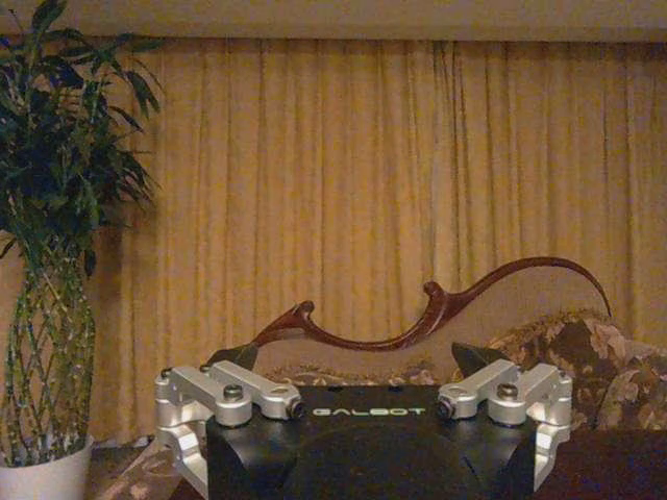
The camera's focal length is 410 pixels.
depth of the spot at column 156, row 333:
229 cm
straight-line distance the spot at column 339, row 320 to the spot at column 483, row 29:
179 cm
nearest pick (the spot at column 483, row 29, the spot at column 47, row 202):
The spot at column 47, row 202
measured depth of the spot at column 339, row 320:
234 cm
